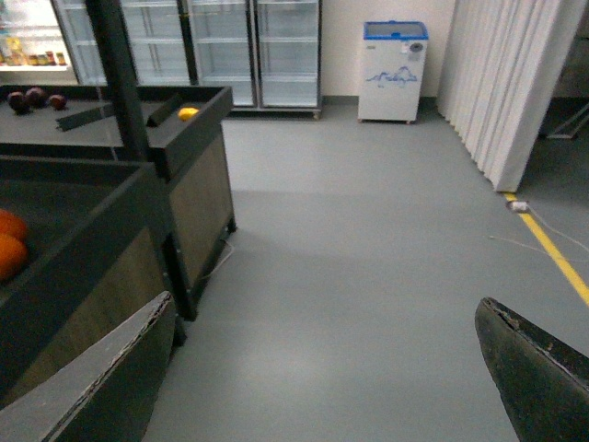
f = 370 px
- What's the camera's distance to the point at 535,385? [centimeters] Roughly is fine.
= 8
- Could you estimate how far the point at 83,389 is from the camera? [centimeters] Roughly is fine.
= 6
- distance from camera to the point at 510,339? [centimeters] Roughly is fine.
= 8
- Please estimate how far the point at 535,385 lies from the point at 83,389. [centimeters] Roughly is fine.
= 9
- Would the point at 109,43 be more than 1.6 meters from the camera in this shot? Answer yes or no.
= No.
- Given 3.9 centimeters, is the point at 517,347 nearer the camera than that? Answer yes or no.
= No.
